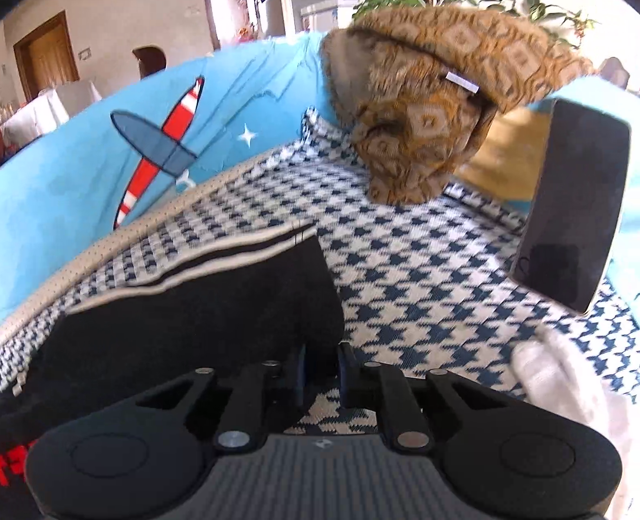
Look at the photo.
Say the depth of the spot at pixel (234, 171).
[1] 0.180 m
[2] 0.255 m
[3] 0.363 m
[4] 0.127 m
=> [3]
What's the depth to the spot at pixel (236, 33)?
[1] 3.256 m
[2] 5.716 m
=> [1]
Which sits closer to the camera, the spot at pixel (547, 165) or the spot at pixel (310, 190), in this frame?
[1] the spot at pixel (547, 165)
[2] the spot at pixel (310, 190)
=> [1]
If I'm looking through this camera, how far away is the spot at pixel (459, 169)?
[1] 0.282 m
[2] 0.173 m
[3] 0.462 m
=> [1]
How far back from the lens is the spot at pixel (110, 193)?
[1] 0.294 m
[2] 0.600 m
=> [1]
Checking: how far is the spot at pixel (454, 81) from my camera right now?
[1] 0.405 m
[2] 0.184 m
=> [2]
Can you measure the spot at pixel (236, 33) to the spot at pixel (234, 171)?
[1] 7.000 m
[2] 18.311 m
[3] 4.328 m
[4] 11.321 m
=> [3]
In the actual world, the spot at pixel (110, 193) is how far from the spot at pixel (547, 165)?
[1] 0.434 m
[2] 1.453 m
[3] 0.971 m
[4] 0.649 m
=> [1]
